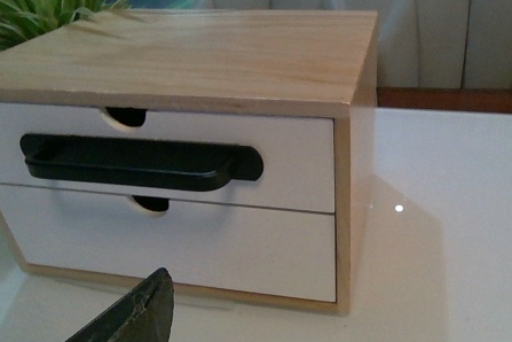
Is the drawer at pixel <267, 251> positioned less than 20 centimetres from the arm's fingertips? Return a boolean.
Answer: false
How far must the arm move sideways so the gripper is aligned with the handle at pixel <150, 163>? No need to be exact.
Answer: Measured left/right from the fingertips, the handle at pixel <150, 163> sits 13 centimetres to the left.
What's the remaining forward stroke to the handle at pixel <150, 163>? No need to be exact.
Answer: Ignoring sideways offset, the handle at pixel <150, 163> is ahead of the fingertips along the gripper's pointing direction by 22 centimetres.
